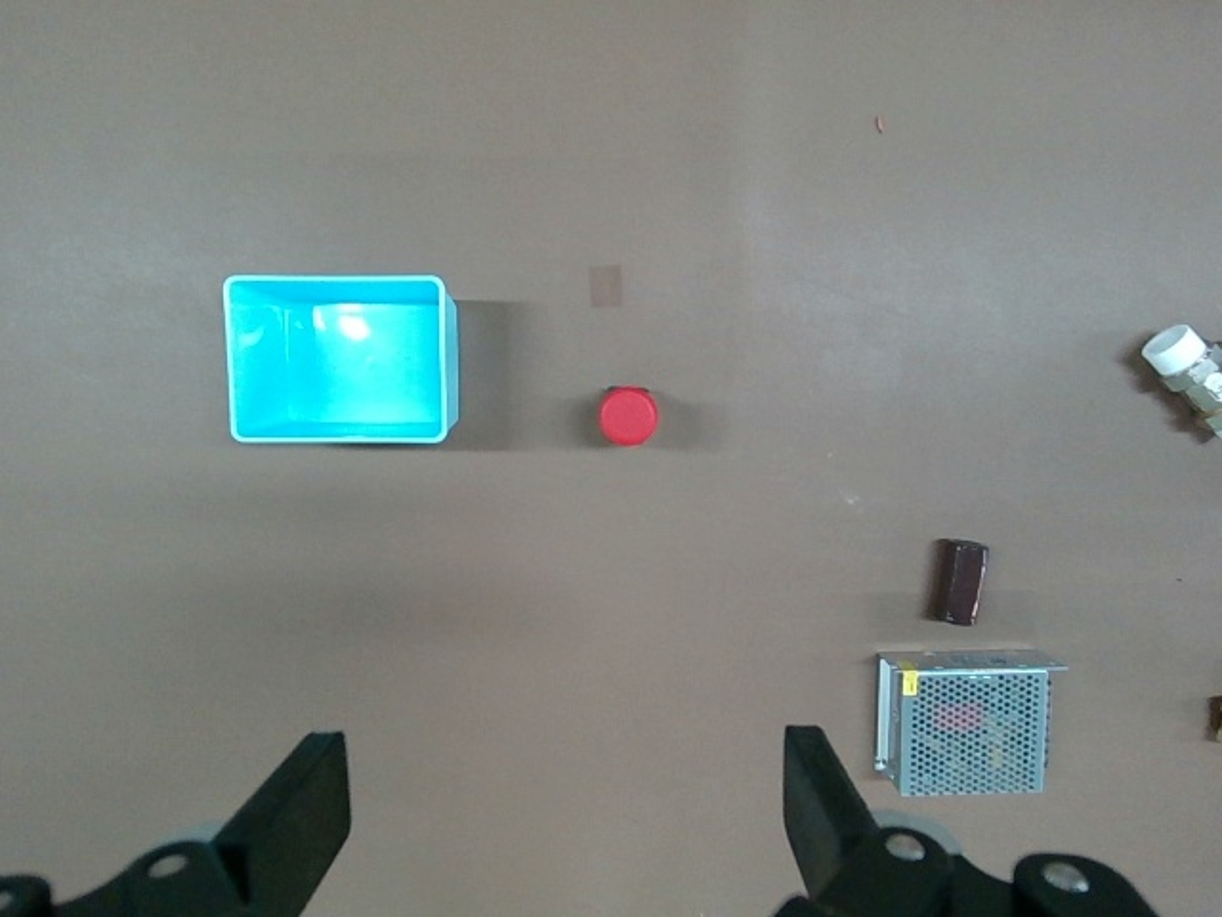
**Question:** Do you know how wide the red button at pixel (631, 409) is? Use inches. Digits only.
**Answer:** 1.5

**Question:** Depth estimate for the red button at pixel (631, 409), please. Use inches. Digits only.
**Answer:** 19.0

